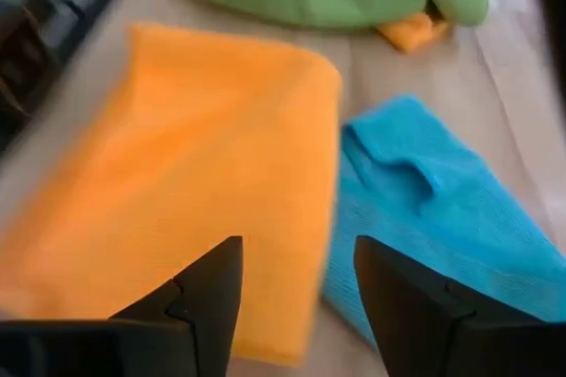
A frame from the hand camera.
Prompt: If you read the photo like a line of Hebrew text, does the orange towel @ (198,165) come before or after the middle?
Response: after

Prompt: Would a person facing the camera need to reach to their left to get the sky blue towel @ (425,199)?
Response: yes

